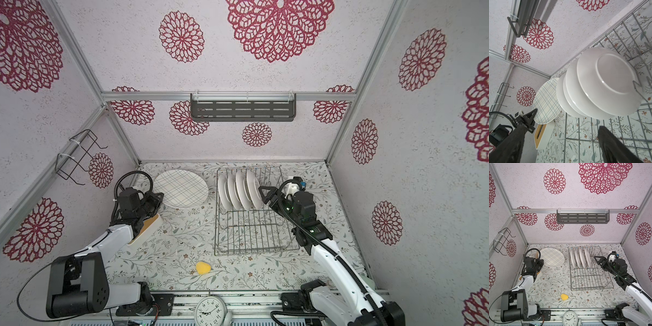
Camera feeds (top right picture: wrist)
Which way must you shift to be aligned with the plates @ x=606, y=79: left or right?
Hmm, right.
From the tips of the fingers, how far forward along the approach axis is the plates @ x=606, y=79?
The plates @ x=606, y=79 is 132 mm ahead.
